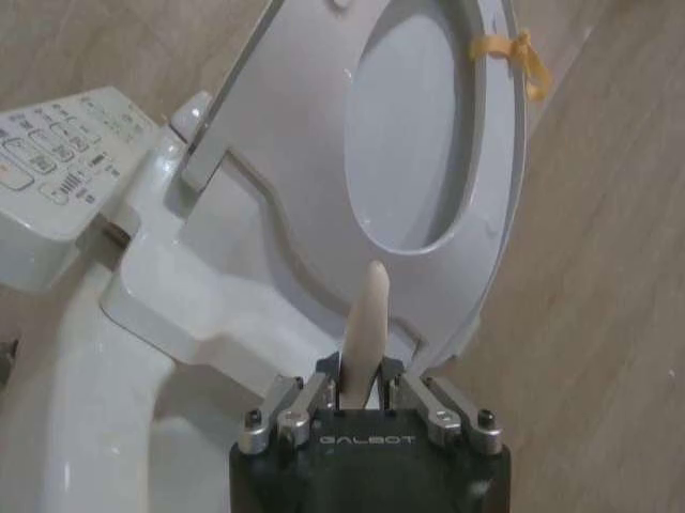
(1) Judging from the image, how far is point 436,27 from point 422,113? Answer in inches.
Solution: 3.8
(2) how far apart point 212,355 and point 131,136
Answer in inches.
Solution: 7.2
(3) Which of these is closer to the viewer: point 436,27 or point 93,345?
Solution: point 93,345
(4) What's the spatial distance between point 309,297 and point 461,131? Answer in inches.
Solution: 11.8
